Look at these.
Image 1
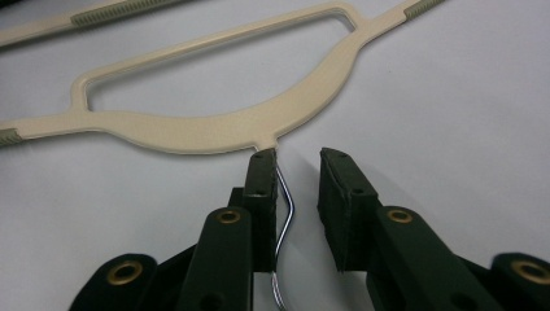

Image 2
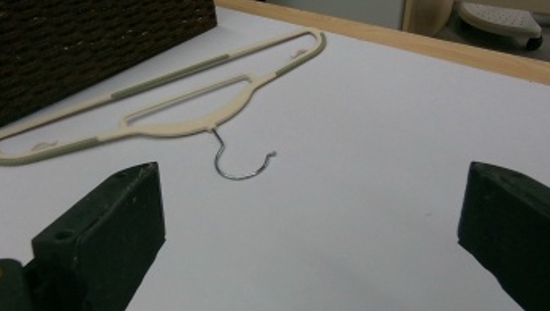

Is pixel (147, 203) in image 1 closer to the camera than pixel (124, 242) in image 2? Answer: No
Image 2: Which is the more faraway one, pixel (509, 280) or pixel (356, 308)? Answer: pixel (356, 308)
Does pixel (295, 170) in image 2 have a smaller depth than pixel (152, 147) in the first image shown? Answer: No
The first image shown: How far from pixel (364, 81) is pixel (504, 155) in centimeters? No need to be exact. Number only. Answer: 7
